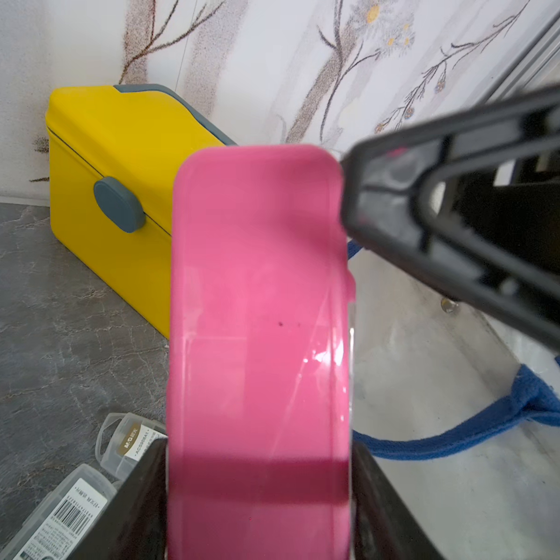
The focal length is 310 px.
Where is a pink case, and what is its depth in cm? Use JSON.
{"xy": [258, 391], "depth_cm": 7.0}
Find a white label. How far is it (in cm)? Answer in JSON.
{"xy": [56, 537], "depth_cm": 18.1}
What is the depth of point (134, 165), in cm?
24.2
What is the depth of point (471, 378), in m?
0.20
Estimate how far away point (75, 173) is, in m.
0.27
